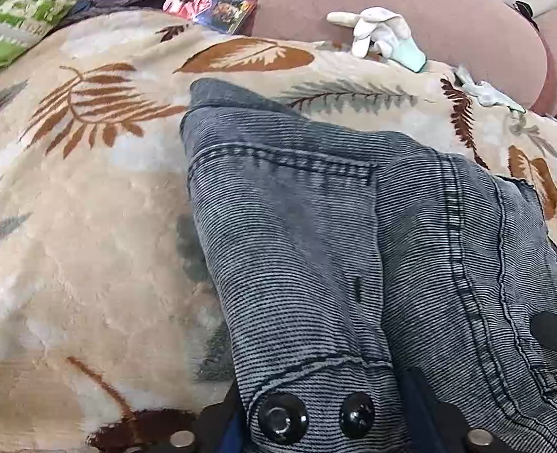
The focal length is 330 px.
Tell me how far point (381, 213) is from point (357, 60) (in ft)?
1.139

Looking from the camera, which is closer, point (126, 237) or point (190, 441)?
point (190, 441)

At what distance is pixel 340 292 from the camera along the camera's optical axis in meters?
0.112

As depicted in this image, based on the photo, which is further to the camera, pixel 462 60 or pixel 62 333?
pixel 462 60

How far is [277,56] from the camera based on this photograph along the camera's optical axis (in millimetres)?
348

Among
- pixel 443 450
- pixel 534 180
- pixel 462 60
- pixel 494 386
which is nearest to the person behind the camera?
pixel 443 450

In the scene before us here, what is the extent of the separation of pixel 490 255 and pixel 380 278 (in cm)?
6.2

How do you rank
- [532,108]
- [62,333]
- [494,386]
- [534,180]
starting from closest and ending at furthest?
1. [494,386]
2. [62,333]
3. [534,180]
4. [532,108]

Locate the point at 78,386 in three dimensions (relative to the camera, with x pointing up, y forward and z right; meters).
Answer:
(-0.061, 0.108, -0.088)

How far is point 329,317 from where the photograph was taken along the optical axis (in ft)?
0.322

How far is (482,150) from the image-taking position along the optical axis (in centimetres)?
31.9

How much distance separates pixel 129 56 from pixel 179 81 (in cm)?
7.9

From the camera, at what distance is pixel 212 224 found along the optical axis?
0.113 m

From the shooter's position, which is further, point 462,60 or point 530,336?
point 462,60

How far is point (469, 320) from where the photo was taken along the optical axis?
0.112 meters

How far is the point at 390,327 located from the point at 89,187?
0.182m

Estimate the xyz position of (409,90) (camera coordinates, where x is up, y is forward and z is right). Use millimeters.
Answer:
(175, 360, 153)

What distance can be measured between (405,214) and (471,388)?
0.081 m

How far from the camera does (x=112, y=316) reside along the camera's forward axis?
5.22 inches

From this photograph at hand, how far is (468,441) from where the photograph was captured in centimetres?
5.7

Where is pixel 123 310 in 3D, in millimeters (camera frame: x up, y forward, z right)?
(-35, 136, -73)

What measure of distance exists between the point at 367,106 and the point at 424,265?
0.736 ft

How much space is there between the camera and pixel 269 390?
8.0cm
